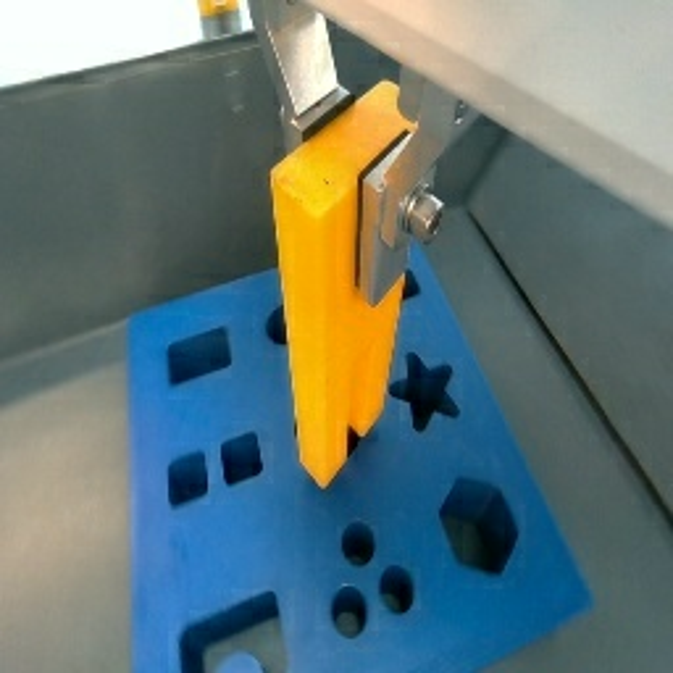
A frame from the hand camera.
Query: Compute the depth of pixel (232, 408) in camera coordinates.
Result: 263 mm.
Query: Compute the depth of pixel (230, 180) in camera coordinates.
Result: 340 mm.
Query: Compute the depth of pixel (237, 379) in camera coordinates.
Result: 273 mm.
